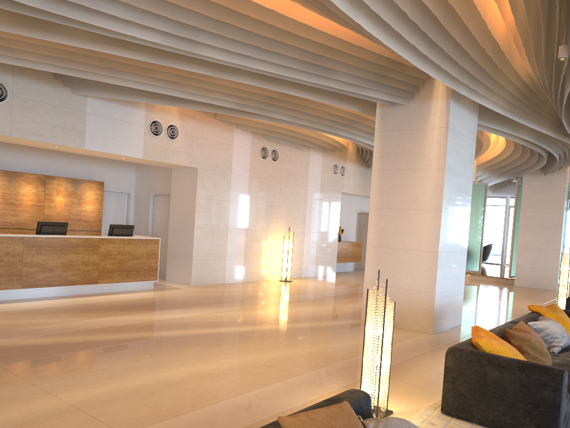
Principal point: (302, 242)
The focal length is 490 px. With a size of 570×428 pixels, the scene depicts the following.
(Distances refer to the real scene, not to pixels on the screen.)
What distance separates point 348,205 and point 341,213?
0.52 m

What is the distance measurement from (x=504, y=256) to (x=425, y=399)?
20493 millimetres

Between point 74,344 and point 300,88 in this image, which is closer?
point 74,344

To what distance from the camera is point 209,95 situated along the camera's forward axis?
834 cm

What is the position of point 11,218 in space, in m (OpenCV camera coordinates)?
(-5.85, -0.49, 9.95)

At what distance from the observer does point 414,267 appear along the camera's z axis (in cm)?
766

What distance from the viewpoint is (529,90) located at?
792cm

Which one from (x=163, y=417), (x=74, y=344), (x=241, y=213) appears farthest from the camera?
(x=241, y=213)

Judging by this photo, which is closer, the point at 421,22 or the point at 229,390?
the point at 229,390

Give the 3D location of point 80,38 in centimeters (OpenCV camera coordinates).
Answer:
(-266, -246, 595)

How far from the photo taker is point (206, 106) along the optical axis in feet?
29.9

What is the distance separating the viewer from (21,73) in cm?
782

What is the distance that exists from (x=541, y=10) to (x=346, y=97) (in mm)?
3652

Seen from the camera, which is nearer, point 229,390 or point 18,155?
point 229,390

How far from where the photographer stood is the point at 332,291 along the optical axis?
11.5 meters

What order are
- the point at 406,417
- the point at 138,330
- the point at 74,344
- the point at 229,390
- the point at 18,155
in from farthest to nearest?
the point at 18,155, the point at 138,330, the point at 74,344, the point at 229,390, the point at 406,417

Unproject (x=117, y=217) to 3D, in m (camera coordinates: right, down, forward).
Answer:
(-4.62, -0.63, 12.32)

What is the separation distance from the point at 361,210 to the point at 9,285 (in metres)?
11.8

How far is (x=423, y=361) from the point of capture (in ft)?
19.3

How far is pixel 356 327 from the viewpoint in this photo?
25.1 feet

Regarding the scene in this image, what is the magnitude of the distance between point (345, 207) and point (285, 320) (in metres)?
9.25

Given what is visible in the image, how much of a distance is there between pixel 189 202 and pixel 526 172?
1027cm

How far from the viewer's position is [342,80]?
6.94 metres
